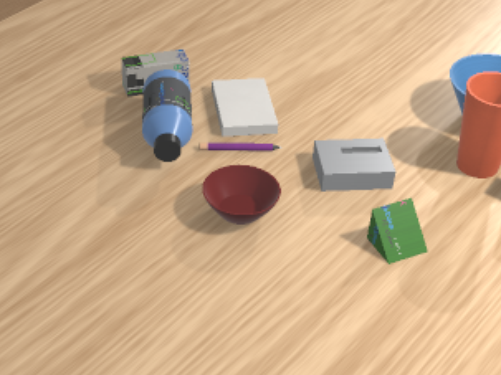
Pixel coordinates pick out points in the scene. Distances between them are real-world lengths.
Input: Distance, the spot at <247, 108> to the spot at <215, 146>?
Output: About 0.076 m
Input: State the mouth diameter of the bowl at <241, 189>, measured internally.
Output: About 0.078 m
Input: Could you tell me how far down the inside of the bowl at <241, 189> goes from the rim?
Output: About 0.027 m
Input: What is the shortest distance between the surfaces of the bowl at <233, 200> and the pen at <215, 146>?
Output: About 0.065 m
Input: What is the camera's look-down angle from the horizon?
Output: About 39°
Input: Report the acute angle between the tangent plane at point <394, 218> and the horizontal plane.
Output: About 43°
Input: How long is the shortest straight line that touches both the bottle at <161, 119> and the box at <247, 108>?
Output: About 0.032 m
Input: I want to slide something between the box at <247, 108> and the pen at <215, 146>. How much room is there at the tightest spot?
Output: About 0.020 m
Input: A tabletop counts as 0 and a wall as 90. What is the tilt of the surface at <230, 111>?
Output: About 0°
